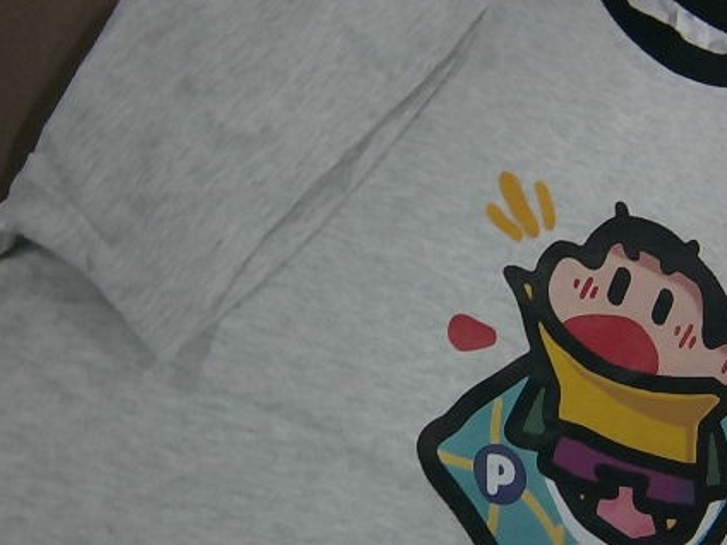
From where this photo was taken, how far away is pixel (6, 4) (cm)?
Roughly 28.8 centimetres.

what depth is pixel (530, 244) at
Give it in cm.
35.6 centimetres or so.

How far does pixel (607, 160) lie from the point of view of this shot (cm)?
Somewhere near 38.4 centimetres.

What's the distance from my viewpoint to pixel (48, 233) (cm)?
Depth: 27.1 centimetres.

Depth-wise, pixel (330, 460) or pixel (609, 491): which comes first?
It's pixel (330, 460).

